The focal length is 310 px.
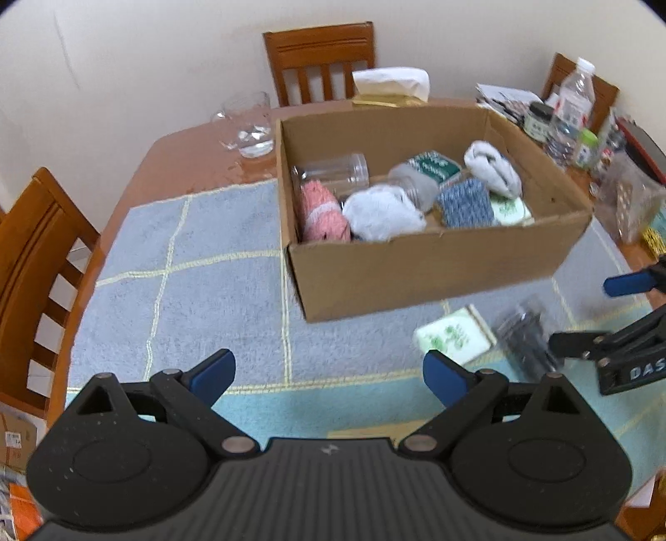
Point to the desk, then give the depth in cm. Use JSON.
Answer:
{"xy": [175, 158], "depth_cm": 51.3}

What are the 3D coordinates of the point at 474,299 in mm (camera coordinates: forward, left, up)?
(285, -144, -20)

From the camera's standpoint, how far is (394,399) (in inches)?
9.28

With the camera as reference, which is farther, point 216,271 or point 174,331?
point 216,271

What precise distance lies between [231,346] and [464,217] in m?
0.25

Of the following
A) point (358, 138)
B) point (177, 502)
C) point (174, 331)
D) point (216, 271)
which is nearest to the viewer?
point (177, 502)

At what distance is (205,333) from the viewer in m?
0.28

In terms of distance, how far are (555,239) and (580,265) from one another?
135 millimetres

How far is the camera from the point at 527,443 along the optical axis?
51 millimetres

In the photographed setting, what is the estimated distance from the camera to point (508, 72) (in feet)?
3.19

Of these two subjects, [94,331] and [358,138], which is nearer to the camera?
[94,331]

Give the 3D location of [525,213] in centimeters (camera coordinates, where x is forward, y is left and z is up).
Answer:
(30.7, -23.2, 7.8)

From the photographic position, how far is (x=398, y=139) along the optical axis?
0.37 metres

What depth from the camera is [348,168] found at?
0.35 meters

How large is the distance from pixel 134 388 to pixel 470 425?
100 mm

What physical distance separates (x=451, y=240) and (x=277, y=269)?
0.18m

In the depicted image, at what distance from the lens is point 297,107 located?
59.7 centimetres

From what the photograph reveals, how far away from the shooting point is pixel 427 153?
0.37 m
